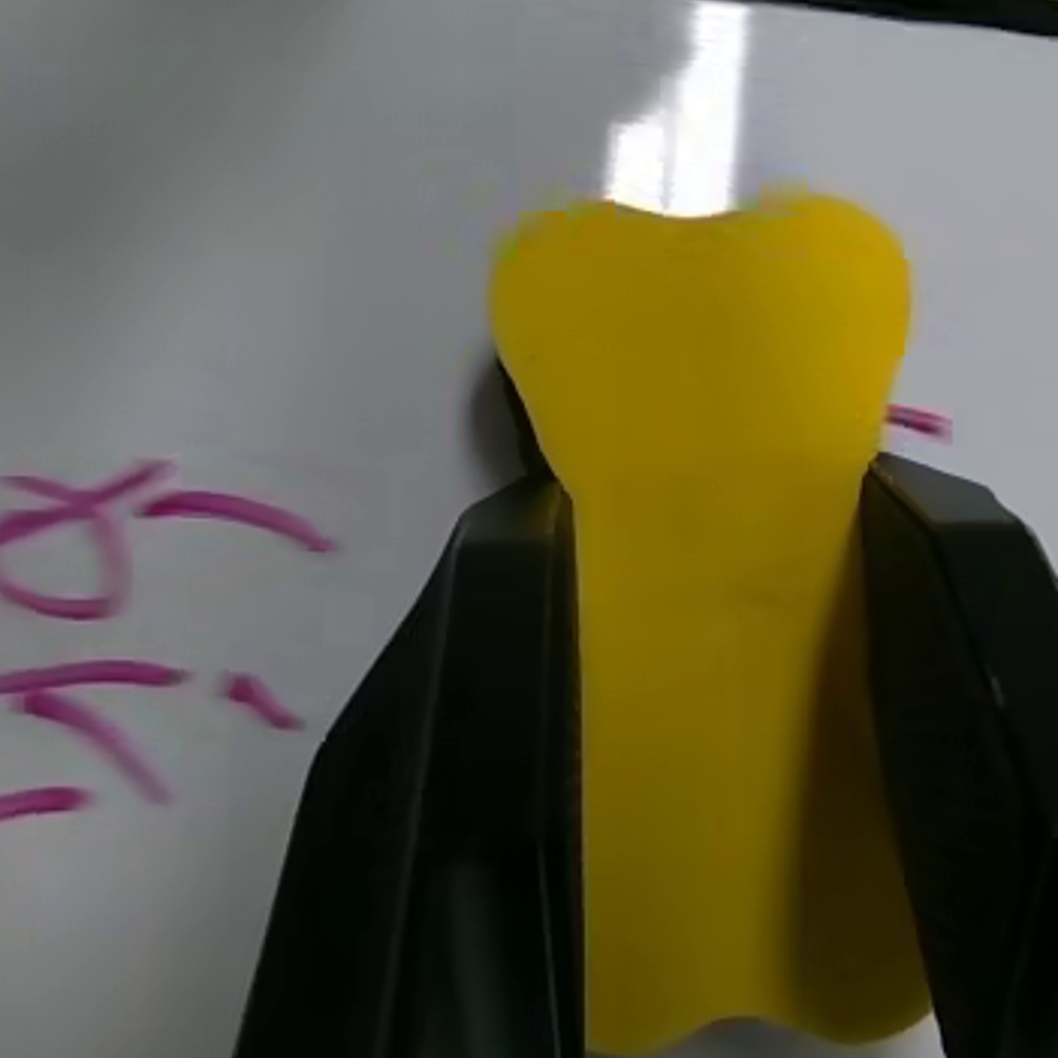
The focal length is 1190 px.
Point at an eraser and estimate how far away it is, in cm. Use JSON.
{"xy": [700, 589], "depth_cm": 9.0}
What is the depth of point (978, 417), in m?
0.119
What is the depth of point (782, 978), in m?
0.086
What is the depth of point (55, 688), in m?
0.104
